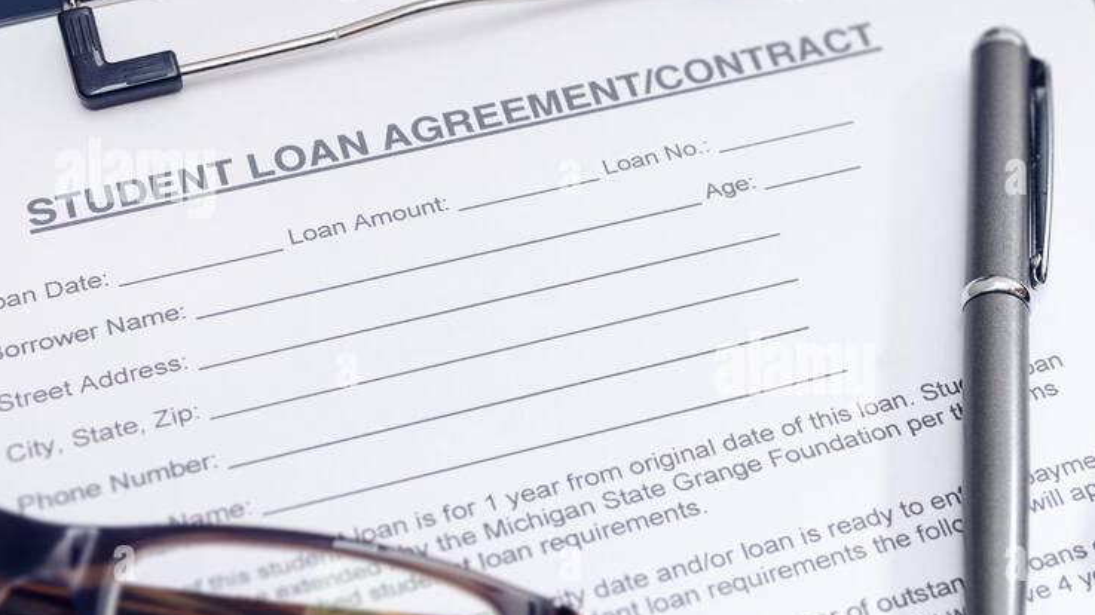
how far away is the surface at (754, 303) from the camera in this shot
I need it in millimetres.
367 mm.
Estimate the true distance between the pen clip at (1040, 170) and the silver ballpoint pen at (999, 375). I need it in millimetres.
44 mm.
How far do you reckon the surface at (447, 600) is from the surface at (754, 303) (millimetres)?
72 mm.
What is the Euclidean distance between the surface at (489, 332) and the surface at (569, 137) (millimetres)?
41 mm.
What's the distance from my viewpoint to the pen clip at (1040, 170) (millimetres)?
380 mm.
